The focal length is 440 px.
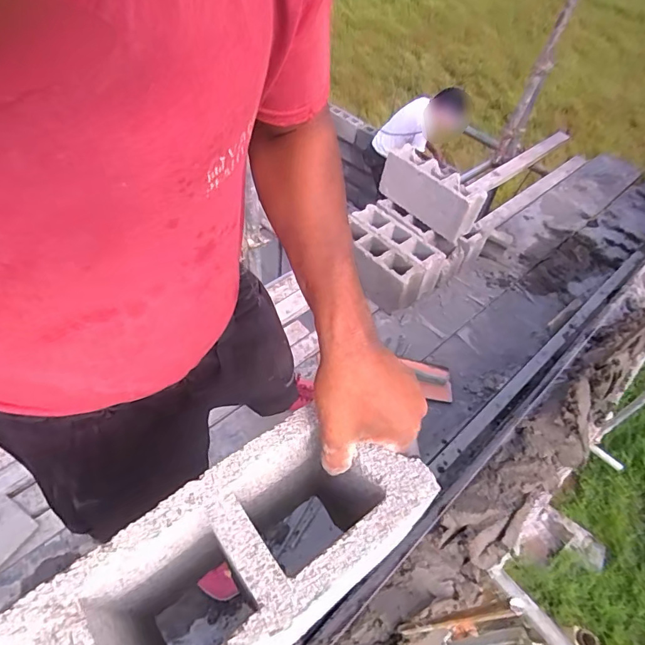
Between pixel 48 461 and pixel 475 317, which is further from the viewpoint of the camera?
pixel 475 317

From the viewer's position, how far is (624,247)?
2.223 metres

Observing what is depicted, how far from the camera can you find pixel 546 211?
2.318 metres

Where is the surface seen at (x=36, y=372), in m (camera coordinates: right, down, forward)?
(-0.212, 0.037, 0.329)

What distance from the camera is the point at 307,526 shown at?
1.584 feet

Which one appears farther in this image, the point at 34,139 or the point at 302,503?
the point at 302,503

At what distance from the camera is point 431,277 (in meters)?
1.797

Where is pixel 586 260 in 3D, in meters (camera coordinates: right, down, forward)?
(1.275, -0.298, 2.143)

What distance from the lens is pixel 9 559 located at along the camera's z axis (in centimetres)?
113.1

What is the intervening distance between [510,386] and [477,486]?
2.990ft

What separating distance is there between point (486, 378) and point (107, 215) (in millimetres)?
1589

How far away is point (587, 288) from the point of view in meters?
2.000

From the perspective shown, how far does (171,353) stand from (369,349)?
18.7cm

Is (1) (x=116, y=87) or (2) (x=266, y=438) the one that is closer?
(1) (x=116, y=87)

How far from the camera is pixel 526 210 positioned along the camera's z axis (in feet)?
7.701

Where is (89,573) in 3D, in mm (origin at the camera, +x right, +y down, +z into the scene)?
(-154, 166, 293)

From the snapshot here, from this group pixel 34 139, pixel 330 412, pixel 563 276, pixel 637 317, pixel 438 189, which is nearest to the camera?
pixel 34 139

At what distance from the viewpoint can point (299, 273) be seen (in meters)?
0.385

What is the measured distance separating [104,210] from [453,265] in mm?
1771

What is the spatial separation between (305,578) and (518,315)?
1.816 m

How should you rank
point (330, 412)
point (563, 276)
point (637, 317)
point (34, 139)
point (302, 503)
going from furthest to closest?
1. point (563, 276)
2. point (637, 317)
3. point (302, 503)
4. point (330, 412)
5. point (34, 139)

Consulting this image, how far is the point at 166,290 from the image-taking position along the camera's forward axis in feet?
1.130

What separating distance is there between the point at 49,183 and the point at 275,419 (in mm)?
1252
